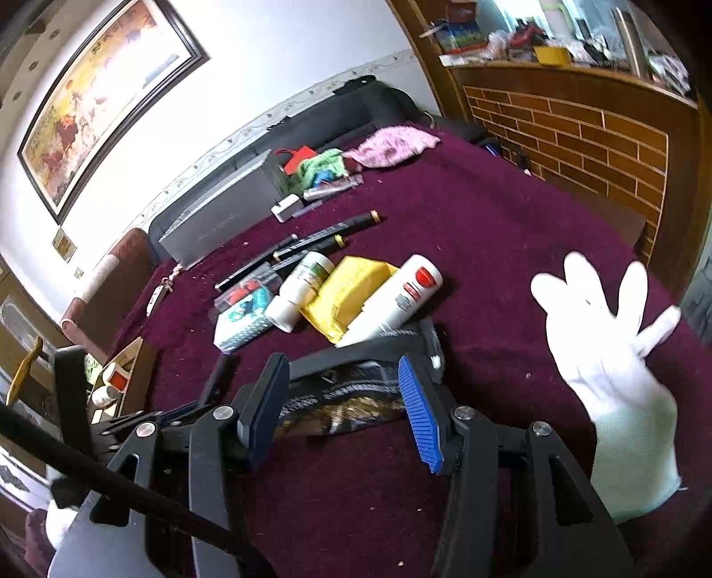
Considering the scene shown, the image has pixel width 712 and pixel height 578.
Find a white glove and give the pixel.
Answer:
(605, 351)

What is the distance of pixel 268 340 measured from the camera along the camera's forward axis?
26.6 centimetres

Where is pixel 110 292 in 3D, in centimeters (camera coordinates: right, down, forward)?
(-136.5, 0.3, 119.1)

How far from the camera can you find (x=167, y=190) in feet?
5.01

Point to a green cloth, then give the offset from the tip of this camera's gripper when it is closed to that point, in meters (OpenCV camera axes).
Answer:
(321, 164), offset (-0.045, -0.308, 0.409)

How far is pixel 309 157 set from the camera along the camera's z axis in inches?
43.06

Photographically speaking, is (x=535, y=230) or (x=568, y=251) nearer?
(x=568, y=251)

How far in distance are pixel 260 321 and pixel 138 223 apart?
204.3 centimetres

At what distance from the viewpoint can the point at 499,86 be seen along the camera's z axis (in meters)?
0.64

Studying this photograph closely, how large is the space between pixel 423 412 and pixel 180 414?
0.22m

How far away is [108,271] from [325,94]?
5.580 ft

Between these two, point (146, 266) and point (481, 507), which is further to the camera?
point (146, 266)

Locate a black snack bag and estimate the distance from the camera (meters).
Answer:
(347,395), 0.160 meters

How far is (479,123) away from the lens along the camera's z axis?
3.149ft

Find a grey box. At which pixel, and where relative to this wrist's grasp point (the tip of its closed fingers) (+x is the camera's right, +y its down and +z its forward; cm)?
(218, 226), offset (-24.8, -16.7, 37.2)

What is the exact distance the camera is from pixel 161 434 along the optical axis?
0.210 feet

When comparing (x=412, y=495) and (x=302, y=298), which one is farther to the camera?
(x=302, y=298)

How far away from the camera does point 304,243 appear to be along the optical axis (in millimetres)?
340

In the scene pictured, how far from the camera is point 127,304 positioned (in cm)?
130.5

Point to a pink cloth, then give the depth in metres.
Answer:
(392, 145), 0.404 metres

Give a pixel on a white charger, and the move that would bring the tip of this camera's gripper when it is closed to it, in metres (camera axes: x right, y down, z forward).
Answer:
(287, 207), offset (-0.093, -0.179, 0.315)

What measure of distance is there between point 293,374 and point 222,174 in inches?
61.60

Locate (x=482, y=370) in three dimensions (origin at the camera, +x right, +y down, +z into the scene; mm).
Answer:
(88, 49, 151)
